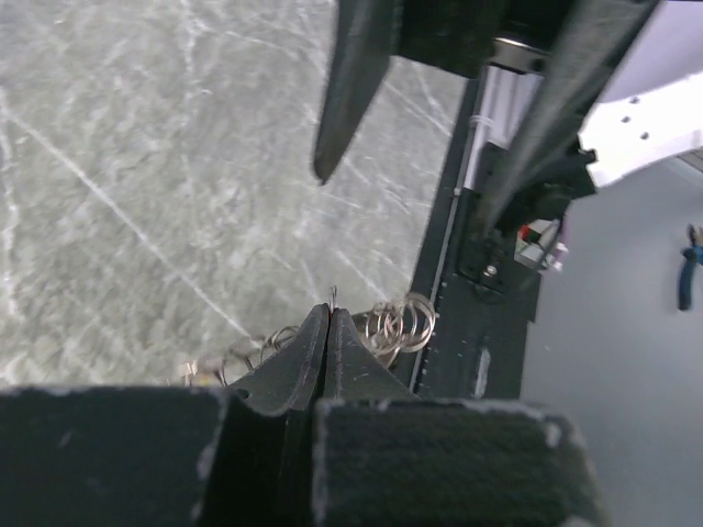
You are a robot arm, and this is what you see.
As for point x=670, y=390 and point x=291, y=505, the farther away is point x=670, y=390.
distance from point x=250, y=103 to point x=670, y=390 is roughly 61 centimeters
In this image, the depth of point x=247, y=107 is roughly 47 centimeters.
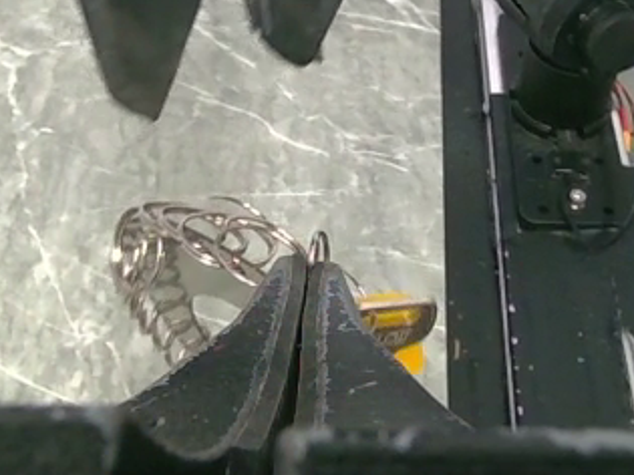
As for point x=188, y=437 and point x=449, y=365, the farther away is point x=449, y=365.
distance from point x=449, y=365 to point x=532, y=232 is roughly 10 centimeters
In this image, the depth of point x=532, y=232 is roughly 48 centimeters.
